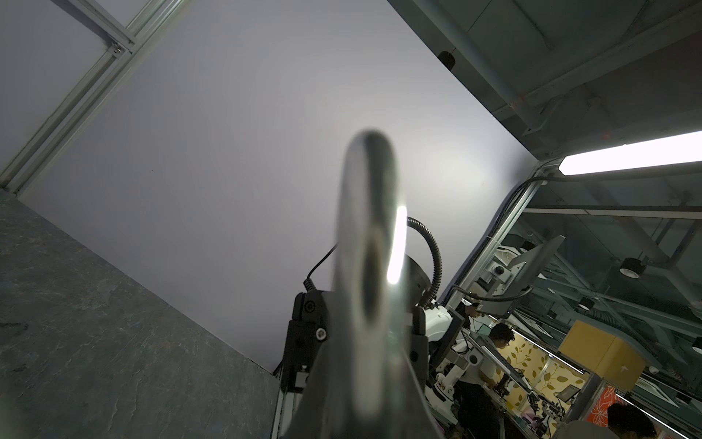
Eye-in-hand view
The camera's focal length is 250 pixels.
Q: Verify: pixel x=157, y=342 has smaller depth from the camera than pixel x=461, y=33.
(1) Yes
(2) No
A: 1
Q: Is pixel x=150, y=366 further back in the scene than pixel x=301, y=203?
(1) Yes
(2) No
A: 2
Q: Tell me how far into the scene pixel x=397, y=62 sits, measured from the camera.
(1) 48.7 centimetres
(2) 70.1 centimetres
A: 2
Q: Give the depth of pixel x=86, y=349 relative to the camera.
(1) 114.3 centimetres
(2) 65.0 centimetres
(3) 37.0 centimetres
(4) 21.0 centimetres
A: 3
